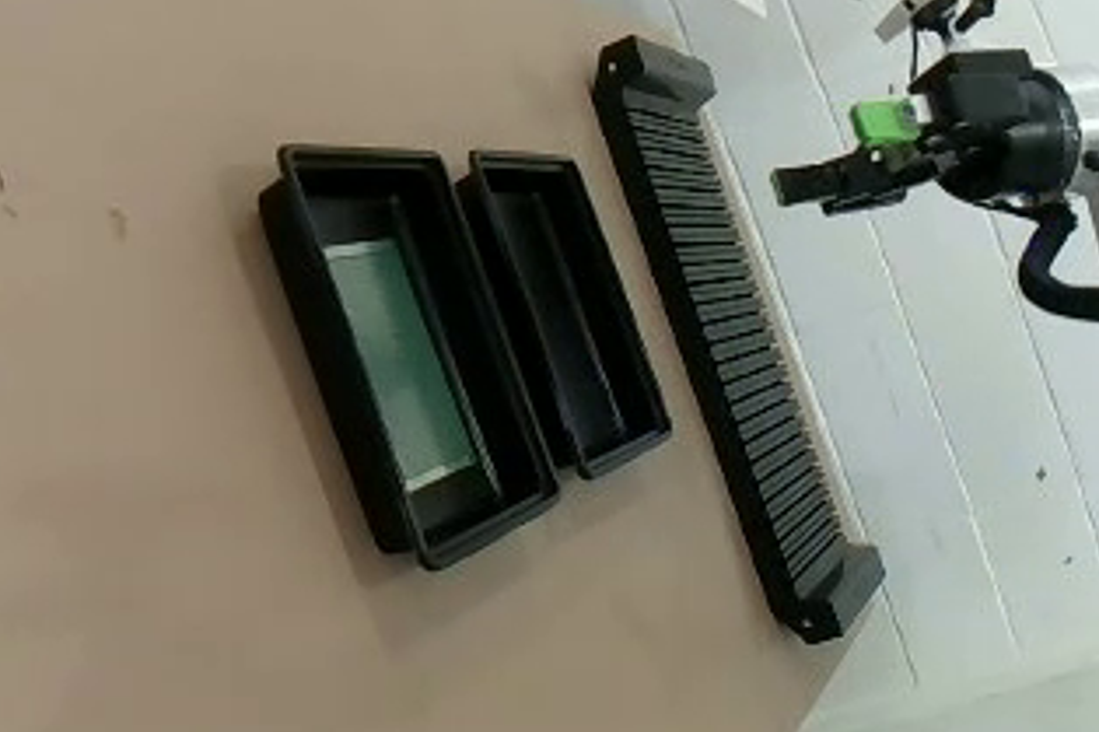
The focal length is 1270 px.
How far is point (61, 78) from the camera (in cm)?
41.5
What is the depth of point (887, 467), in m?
2.133
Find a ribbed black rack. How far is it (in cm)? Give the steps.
Pixel: (817, 576)
Edge pixels: (634, 39), (841, 630)
Apparent size = √((841 − 634)² + (630 − 39)²) = 626 px
Actual size ≈ 46.5 cm
Depth = focal length × actual size / apparent size = 1270 × 46.5 / 626 = 94.3 cm
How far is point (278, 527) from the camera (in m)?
0.471
